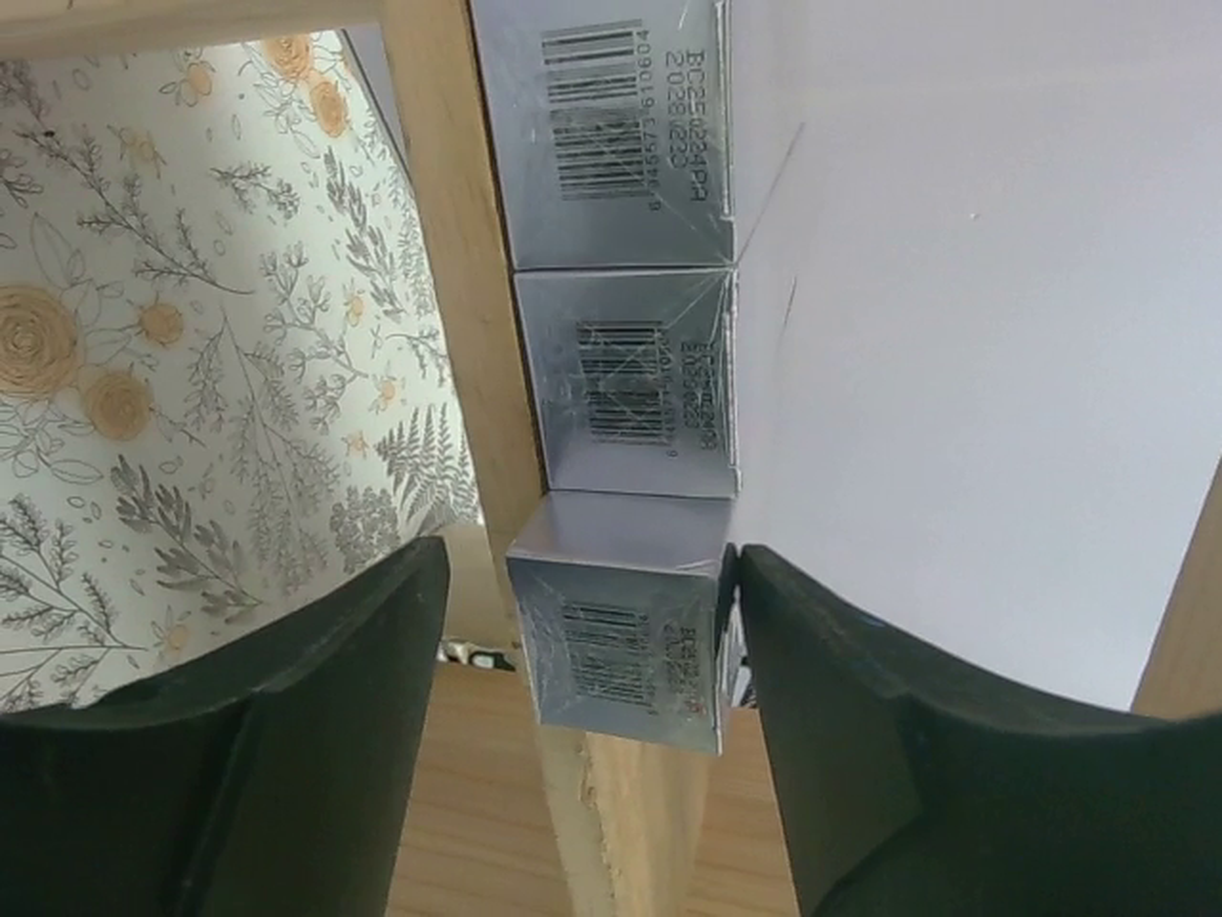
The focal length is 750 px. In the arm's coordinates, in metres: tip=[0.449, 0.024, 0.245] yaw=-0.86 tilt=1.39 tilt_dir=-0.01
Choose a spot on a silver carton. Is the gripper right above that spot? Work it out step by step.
Silver carton: pixel (621, 577)
Spot straight below the gripper: (504, 551)
Gap right in the image ≈ -0.018 m (as if seen from straight overhead; perspective puts the point's pixel right of the landing spot)
Gap up in the image ≈ 0.000 m
Image right, in the arm's axes = (cos(yaw), sin(yaw)) = (cos(-0.86), sin(-0.86)) = (0.652, -0.758)
Image up, in the arm's axes = (-sin(yaw), cos(yaw)) = (0.758, 0.652)
Move = gap right × image right + gap up × image up = -0.018 × (0.652, -0.758) + 0.000 × (0.758, 0.652) = (-0.012, 0.014) m
Goal = tip + move = (0.449, 0.024) + (-0.012, 0.014) = (0.437, 0.038) m
Distance to move = √((-0.012)² + 0.014²) = 0.018 m
Lined up (within 0.02 m)? 0.018 < 0.02, so yes
